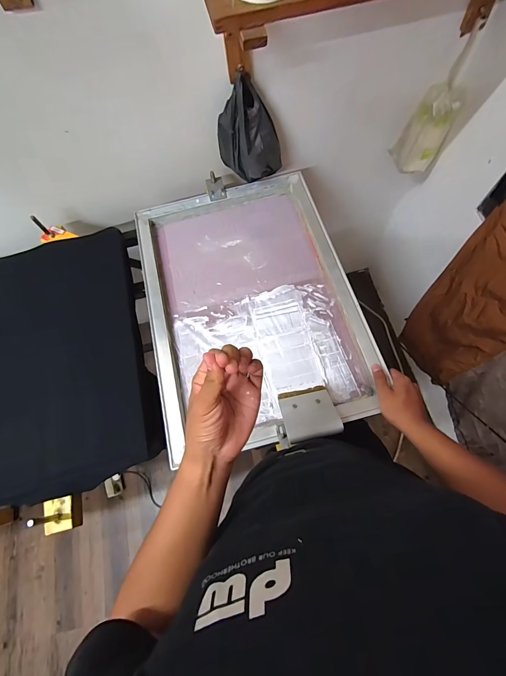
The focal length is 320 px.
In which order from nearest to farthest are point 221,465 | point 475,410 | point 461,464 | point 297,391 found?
1. point 221,465
2. point 461,464
3. point 297,391
4. point 475,410

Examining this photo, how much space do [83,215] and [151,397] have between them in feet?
2.052

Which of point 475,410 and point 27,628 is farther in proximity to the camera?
point 27,628

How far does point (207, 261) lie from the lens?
32.53 inches

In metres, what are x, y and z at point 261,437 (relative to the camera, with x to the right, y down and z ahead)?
(0.017, 0.194, 0.629)

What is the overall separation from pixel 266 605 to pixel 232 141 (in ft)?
2.897

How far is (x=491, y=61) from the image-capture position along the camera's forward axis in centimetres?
76.2

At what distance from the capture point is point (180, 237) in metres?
0.858

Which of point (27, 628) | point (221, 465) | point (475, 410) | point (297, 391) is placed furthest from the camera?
point (27, 628)

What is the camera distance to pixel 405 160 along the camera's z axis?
40.42 inches

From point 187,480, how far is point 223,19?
660mm

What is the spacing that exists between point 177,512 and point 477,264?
3.322ft

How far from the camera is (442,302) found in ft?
3.617

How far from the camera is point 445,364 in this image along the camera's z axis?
1.191 metres

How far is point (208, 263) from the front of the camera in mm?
823

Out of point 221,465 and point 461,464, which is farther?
point 461,464

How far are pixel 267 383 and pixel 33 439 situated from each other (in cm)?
51.6

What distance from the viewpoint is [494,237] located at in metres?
0.857

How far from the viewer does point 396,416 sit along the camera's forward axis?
0.597 m

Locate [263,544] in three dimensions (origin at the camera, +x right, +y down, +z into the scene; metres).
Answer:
(0.010, 0.182, 0.286)

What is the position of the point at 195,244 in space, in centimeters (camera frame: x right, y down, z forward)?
(-14.9, -24.4, 84.9)

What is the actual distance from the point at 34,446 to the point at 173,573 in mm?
512
